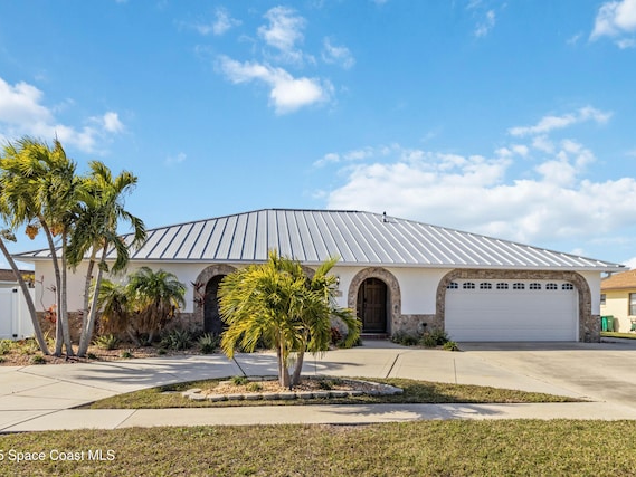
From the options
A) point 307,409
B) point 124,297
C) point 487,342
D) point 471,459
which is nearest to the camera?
point 471,459

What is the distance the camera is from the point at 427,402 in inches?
315

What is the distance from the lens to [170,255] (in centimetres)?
1650

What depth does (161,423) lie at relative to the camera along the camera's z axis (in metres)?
6.66

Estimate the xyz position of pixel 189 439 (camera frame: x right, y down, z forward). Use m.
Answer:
(-1.57, 2.47, 5.97)

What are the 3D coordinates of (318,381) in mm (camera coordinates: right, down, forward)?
(1, 2721, 9242)

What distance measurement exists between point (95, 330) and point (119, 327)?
3.89 ft

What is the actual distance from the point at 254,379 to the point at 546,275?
43.4 ft

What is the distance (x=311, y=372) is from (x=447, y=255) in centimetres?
923

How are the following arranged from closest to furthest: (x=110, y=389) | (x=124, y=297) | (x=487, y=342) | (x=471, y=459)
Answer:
(x=471, y=459)
(x=110, y=389)
(x=124, y=297)
(x=487, y=342)

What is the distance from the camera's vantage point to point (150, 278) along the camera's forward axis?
14.9m

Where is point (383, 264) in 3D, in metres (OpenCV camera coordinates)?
(2.28, 0.89, 16.78)

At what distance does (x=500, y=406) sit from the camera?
790 cm

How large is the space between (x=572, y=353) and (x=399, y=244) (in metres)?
7.15

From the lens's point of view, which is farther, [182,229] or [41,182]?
[182,229]

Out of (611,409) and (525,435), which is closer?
(525,435)

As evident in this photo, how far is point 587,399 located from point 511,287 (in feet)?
33.5

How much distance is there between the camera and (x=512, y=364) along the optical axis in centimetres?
1262

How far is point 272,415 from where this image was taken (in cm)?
718

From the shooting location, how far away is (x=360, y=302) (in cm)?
1936

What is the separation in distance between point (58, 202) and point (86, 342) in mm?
3868

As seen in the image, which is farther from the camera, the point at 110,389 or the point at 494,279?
the point at 494,279

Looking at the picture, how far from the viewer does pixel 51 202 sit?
11.7 meters
